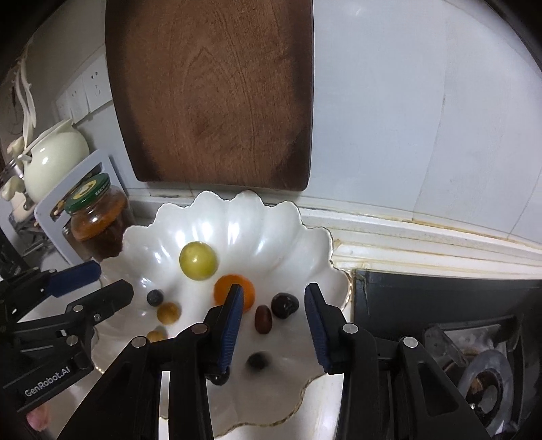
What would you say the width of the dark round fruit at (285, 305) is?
Approximately 3 centimetres
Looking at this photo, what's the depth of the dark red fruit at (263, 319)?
Approximately 20 centimetres
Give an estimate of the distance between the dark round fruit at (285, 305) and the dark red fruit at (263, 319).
Approximately 3 centimetres
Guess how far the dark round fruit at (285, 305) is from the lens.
Approximately 20 centimetres
